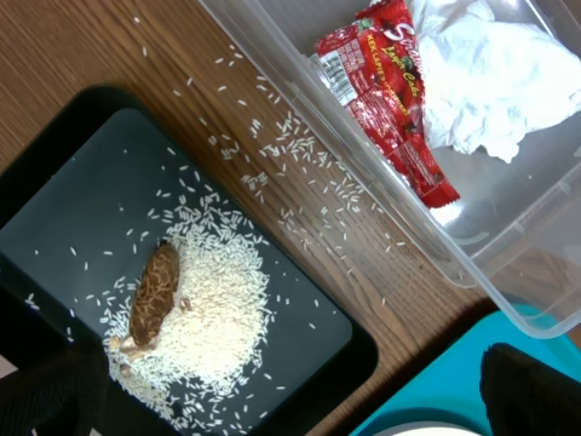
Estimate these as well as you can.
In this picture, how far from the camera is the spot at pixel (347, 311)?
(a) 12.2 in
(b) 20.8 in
a
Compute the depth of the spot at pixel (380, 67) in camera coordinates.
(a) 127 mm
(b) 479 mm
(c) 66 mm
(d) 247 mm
d
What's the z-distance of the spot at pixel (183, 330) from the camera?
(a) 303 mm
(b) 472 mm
a
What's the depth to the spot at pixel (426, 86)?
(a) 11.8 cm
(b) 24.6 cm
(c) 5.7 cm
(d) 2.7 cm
b
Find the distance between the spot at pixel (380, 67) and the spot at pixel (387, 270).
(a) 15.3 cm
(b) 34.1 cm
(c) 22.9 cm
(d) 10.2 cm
a
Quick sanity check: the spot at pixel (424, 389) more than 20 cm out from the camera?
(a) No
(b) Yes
b
